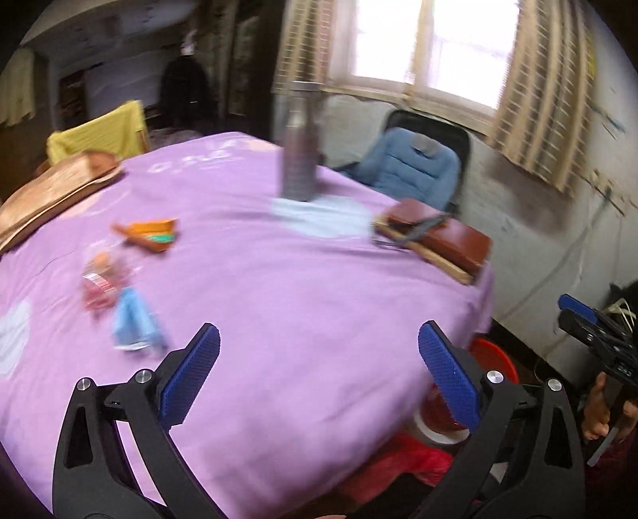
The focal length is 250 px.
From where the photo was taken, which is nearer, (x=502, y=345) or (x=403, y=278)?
(x=403, y=278)

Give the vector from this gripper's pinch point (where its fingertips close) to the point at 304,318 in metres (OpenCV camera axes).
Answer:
(-0.016, 0.029, 0.109)

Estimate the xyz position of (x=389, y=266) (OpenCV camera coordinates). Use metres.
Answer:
(0.088, 0.015, 0.305)

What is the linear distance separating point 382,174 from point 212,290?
3.351ft

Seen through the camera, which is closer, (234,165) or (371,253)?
(371,253)

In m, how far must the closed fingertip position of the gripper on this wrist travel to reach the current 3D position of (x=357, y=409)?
0.098

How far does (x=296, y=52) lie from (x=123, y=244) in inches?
53.49

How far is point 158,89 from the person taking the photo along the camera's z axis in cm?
304.3

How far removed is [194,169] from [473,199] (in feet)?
3.514

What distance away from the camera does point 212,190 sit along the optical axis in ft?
1.428

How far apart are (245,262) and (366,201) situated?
9.69 inches

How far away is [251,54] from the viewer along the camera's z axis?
1.312 m

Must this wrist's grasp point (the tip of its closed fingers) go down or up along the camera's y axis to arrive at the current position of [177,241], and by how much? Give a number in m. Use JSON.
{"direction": "up", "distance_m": 0.054}

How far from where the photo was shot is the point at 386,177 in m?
1.083

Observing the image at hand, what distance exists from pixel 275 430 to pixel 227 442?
39mm

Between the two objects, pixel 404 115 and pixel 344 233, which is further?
pixel 404 115

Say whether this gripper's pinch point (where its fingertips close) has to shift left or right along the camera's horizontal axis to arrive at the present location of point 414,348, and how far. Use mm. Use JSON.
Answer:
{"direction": "right", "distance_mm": 92}

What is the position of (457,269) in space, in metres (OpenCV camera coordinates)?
(0.178, 0.019, 0.282)

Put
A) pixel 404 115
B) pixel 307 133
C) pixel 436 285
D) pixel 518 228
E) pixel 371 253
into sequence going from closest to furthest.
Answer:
pixel 436 285, pixel 371 253, pixel 307 133, pixel 518 228, pixel 404 115

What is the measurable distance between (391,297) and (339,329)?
7.4cm

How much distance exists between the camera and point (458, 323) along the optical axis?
239mm

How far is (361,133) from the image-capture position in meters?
1.237

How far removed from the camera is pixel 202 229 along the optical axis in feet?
1.114

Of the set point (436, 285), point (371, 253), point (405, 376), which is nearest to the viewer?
point (405, 376)

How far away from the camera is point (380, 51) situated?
99.4 centimetres

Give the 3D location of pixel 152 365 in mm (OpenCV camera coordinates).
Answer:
(-158, 104, 174)

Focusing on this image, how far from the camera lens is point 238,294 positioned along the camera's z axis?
0.255 meters
